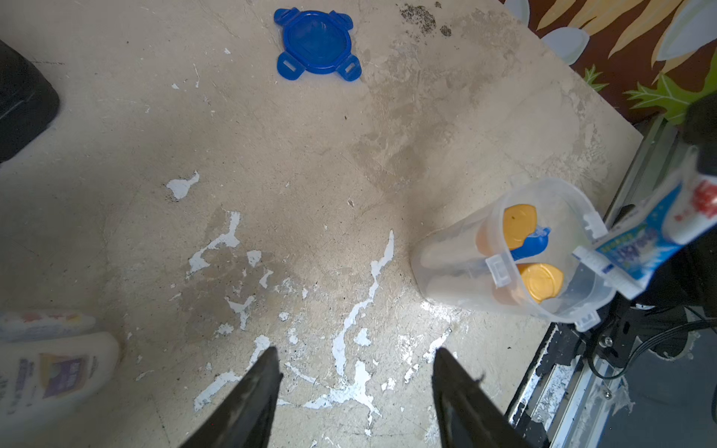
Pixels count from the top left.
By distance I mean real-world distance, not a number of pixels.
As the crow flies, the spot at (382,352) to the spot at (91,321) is 24.5 centimeters.
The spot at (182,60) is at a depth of 28.3 centimeters.
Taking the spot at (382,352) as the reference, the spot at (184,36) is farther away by 4.7 centimeters.
